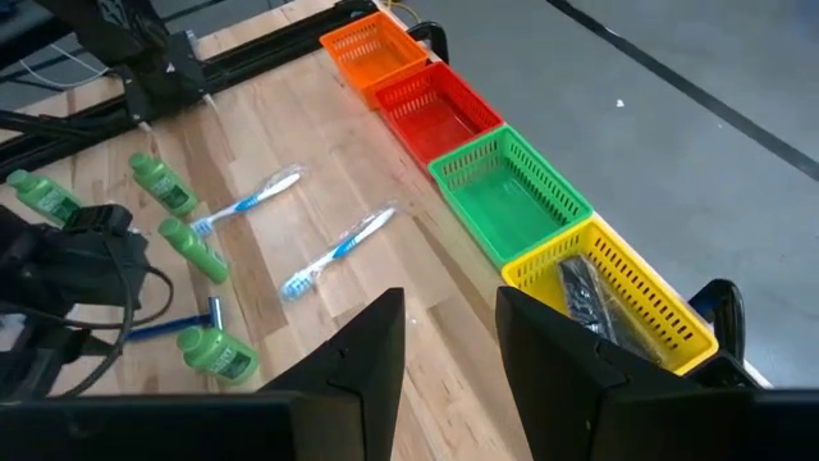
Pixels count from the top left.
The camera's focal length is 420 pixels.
The distance between the lens and the green bottle near (155, 174) is 19 inches.
The longest visible dimension of the green bottle near (155, 174) is 4 inches.
The Euclidean distance from the green bottle near (155, 174) to the toothbrush near (300, 283) measures 9 inches.
